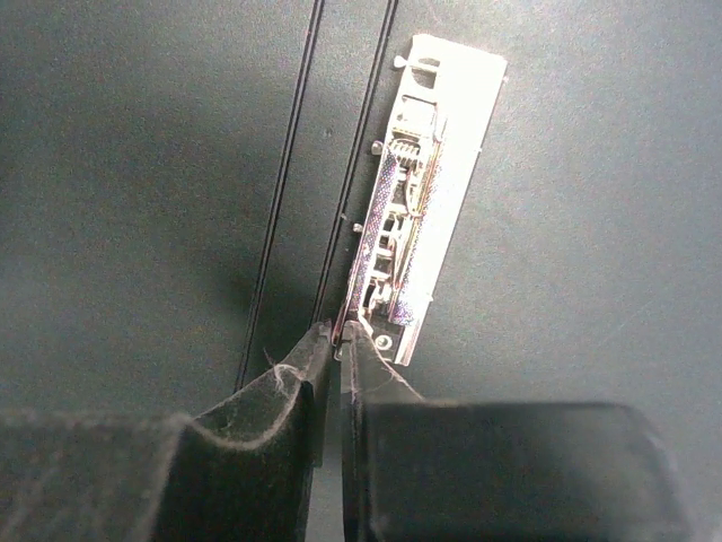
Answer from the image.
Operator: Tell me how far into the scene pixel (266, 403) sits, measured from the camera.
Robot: approximately 0.083 m
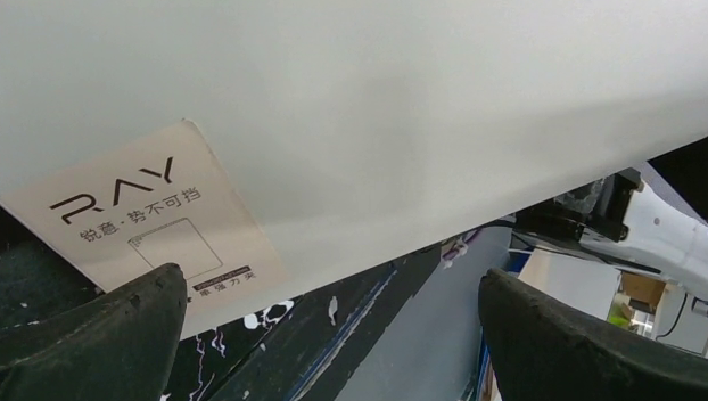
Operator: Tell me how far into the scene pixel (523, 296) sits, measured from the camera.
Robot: approximately 0.114 m
